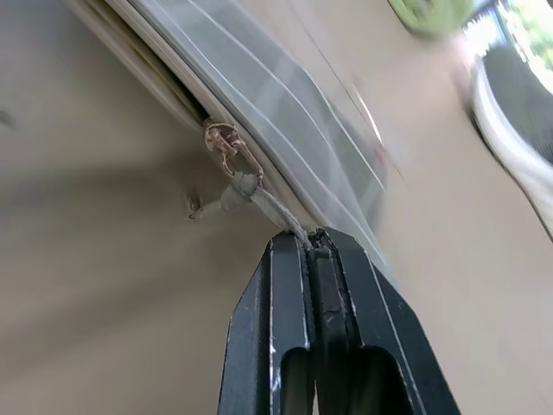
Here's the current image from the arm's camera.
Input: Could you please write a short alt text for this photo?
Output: A dark gripper reaches a small coppery metal piece and a pale strip beside a translucent, striped item on a beige surface.
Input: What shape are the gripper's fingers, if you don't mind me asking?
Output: They are angular and taper towards narrow tips.
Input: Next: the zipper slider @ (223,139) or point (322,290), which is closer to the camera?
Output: Point (322,290).
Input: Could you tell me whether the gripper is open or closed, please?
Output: The gripper looks closed, with its fingertips pinched together around a thin, pale strip.
